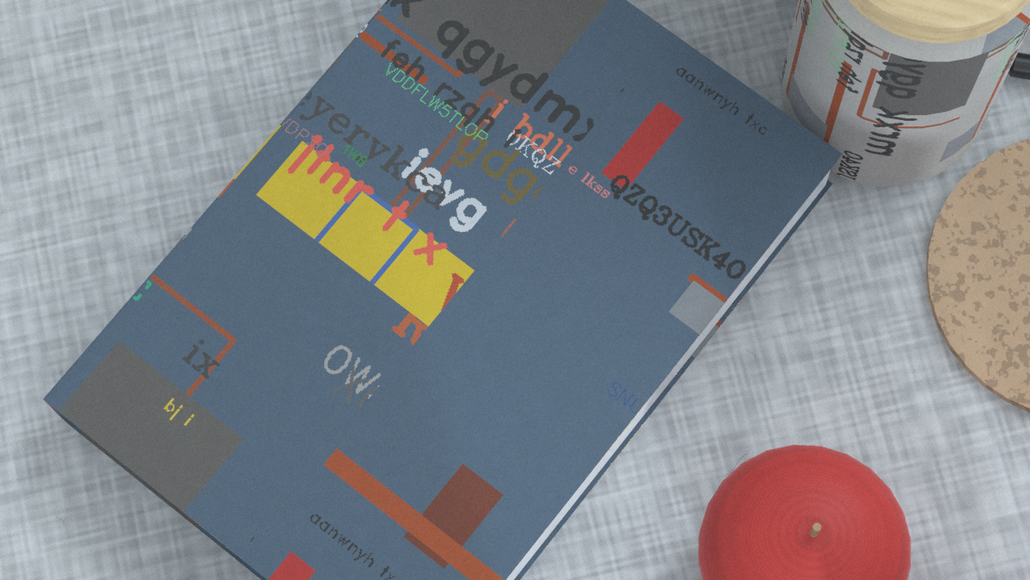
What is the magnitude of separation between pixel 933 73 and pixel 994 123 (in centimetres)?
11.6

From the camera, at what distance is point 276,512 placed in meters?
0.704

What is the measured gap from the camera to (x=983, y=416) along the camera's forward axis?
73.7 centimetres

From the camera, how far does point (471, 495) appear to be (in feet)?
2.308

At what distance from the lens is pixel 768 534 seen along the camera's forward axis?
2.195 ft

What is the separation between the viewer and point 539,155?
2.410ft

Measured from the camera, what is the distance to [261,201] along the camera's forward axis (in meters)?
0.733

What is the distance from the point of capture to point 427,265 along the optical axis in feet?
2.379

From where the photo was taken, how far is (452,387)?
71.3 centimetres

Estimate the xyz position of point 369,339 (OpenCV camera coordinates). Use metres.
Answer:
(-0.046, 0.016, 0.719)

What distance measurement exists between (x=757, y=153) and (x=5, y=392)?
0.261m

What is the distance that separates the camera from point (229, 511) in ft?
2.310

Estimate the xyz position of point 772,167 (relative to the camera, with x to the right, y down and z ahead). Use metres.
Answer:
(0.083, -0.040, 0.731)

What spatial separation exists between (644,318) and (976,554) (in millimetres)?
131

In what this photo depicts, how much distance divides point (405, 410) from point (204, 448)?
6.4cm

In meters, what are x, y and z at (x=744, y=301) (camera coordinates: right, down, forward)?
(0.077, 0.004, 0.750)

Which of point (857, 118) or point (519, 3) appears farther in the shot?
point (519, 3)

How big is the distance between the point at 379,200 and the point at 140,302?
0.083 meters

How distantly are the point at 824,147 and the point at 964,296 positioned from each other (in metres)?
0.069
